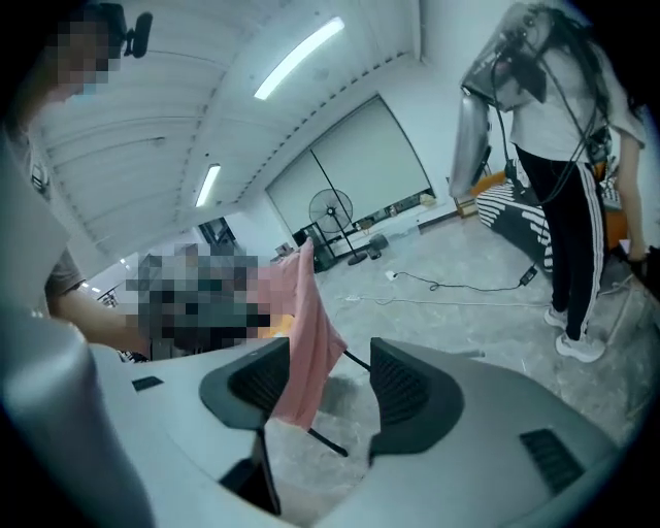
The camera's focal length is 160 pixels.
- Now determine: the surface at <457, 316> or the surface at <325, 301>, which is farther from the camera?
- The surface at <325, 301>.
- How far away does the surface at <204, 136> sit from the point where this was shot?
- ~1.50 m.
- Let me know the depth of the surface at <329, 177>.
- ~3.14 m.
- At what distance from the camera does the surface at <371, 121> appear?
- ~2.25 m.
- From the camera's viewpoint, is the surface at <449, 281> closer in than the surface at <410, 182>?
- Yes.
